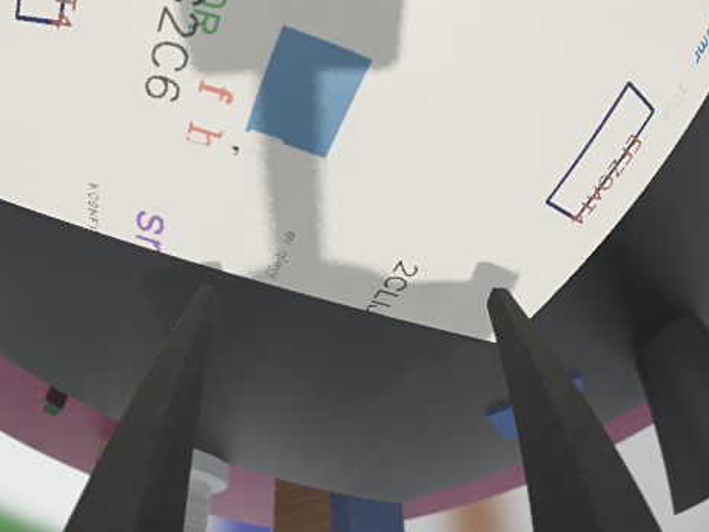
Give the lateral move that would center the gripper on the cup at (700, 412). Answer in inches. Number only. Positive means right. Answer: 8.0
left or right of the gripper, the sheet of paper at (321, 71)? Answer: left
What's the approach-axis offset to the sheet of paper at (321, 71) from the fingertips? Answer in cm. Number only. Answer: 1.5
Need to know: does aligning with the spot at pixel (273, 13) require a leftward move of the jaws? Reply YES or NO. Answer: YES.
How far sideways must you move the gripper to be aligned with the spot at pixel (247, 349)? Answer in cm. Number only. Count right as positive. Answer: -4.7
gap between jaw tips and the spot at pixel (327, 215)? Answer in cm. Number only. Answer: 2.8
